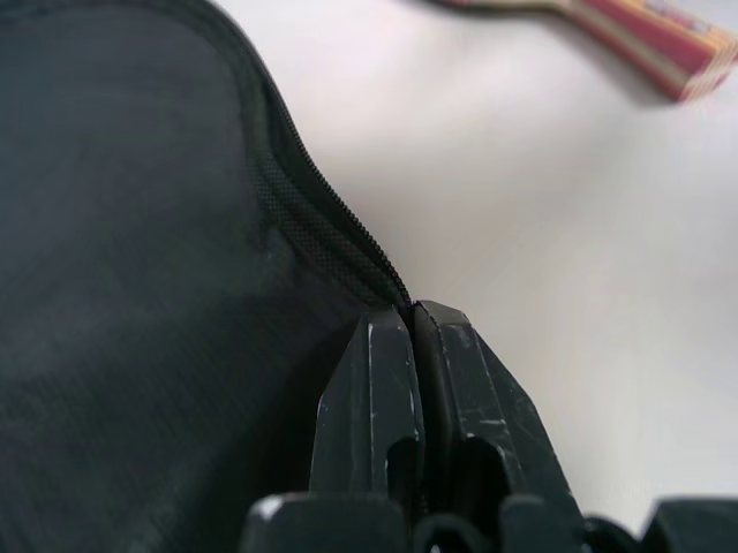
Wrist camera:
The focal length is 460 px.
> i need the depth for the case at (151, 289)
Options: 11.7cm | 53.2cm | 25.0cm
11.7cm
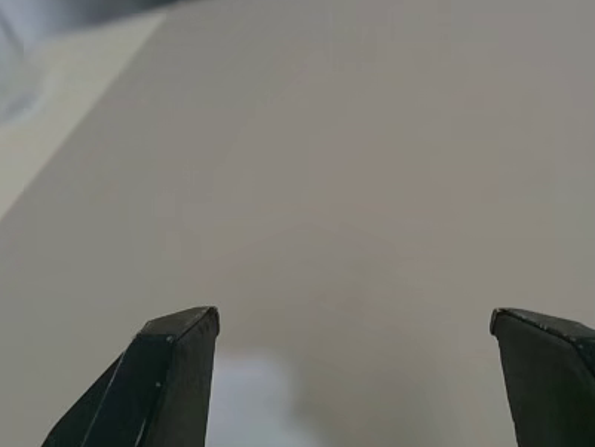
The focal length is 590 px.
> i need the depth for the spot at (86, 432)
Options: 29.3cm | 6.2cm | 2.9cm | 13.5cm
6.2cm
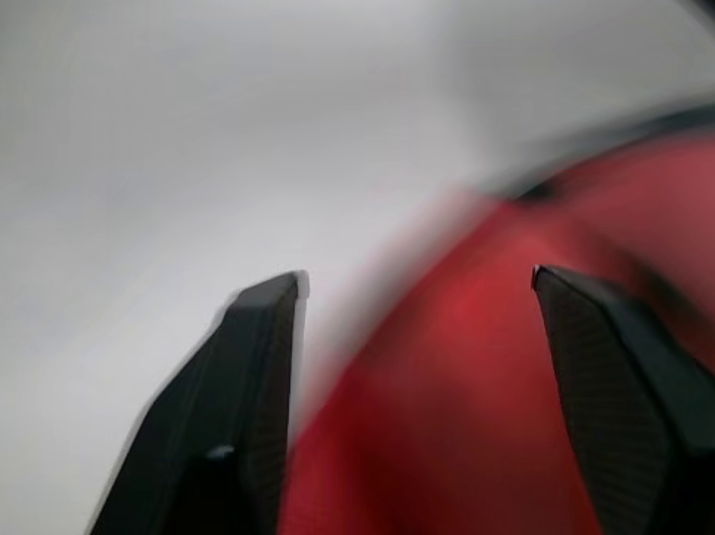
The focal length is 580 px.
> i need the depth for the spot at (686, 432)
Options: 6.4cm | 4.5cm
6.4cm
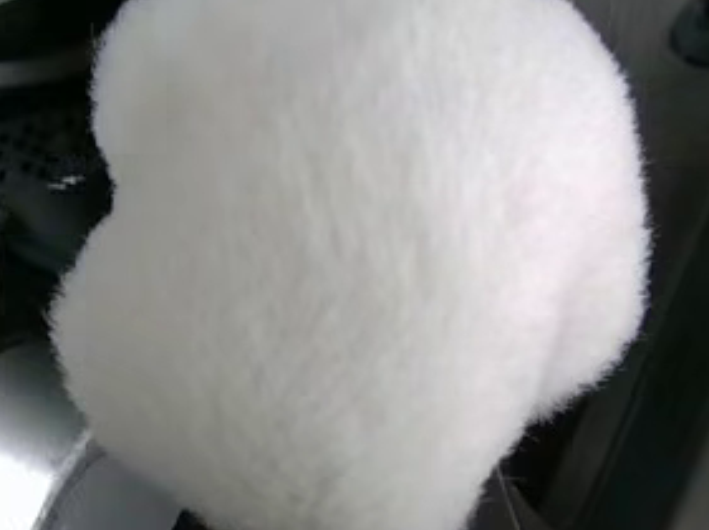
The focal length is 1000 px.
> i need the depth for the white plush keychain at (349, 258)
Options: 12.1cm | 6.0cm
6.0cm
